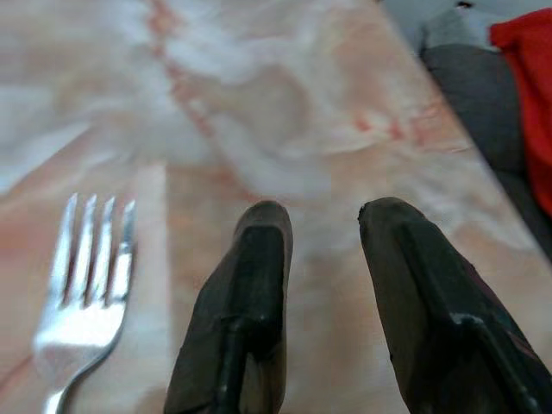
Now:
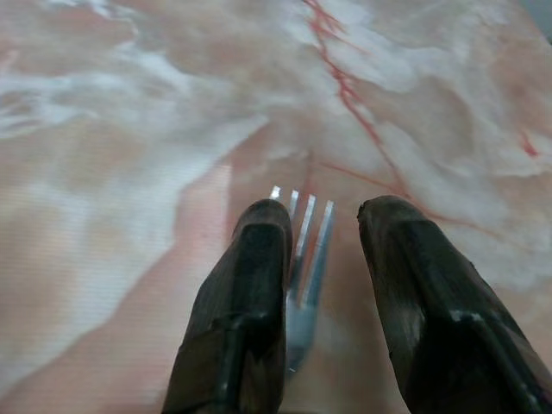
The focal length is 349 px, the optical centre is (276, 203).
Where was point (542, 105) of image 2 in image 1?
[378, 82]
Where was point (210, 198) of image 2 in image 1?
[14, 214]
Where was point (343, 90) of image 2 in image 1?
[177, 87]
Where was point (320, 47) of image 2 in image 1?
[156, 46]
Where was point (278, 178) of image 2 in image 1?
[94, 185]
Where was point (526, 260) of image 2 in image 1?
[344, 226]
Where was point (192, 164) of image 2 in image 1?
out of view
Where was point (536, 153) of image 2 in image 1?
[368, 128]
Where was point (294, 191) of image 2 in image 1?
[112, 196]
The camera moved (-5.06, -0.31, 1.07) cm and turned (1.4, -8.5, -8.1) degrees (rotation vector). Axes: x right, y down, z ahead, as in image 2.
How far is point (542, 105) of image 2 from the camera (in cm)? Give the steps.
Match in image 1: (378, 82)
Lens distortion: small
Corrected for the turn = (378, 82) rotated by (-1.4, 8.5, 8.1) degrees = (453, 105)
Disparity in x = 453 − 542 = -89 px
Pixels from centre = 453 − 276 = 177 px
Depth = (focal length × move right − pixels from centre × move ahead) ÷ disparity = (349 × (-5.06) − 177 × 1.07) ÷ (-89) = (-1765.94 − 189.39) ÷ (-89) = -1955.33 ÷ (-89) = 22.0 cm
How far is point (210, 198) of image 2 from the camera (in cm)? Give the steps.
Match in image 1: (14, 214)
Lens distortion: small
Corrected for the turn = (14, 214) rotated by (-1.4, 8.5, 8.1) degrees = (88, 191)
Disparity in x = 88 − 210 = -122 px
Pixels from centre = 88 − 276 = -188 px
Depth = (focal length × move right − pixels from centre × move ahead) ÷ disparity = (349 × (-5.06) − (-188) × 1.07) ÷ (-122) = (-1765.94 − (-201.16)) ÷ (-122) = -1564.78 ÷ (-122) = 12.8 cm
